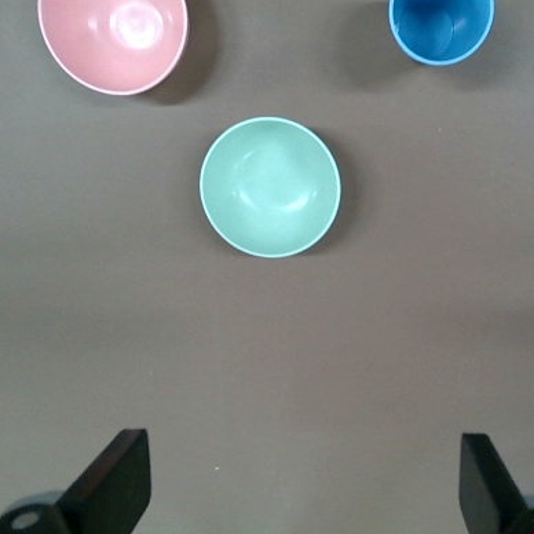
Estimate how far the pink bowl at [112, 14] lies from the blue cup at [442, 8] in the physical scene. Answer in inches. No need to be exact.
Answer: ~13 inches.
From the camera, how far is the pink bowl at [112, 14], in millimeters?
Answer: ~516 millimeters.
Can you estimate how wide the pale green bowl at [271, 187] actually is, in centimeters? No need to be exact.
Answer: ~13 centimeters.
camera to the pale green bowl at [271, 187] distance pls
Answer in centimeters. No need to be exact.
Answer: ~56 centimeters.
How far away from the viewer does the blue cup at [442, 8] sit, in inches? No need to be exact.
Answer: ~20 inches.
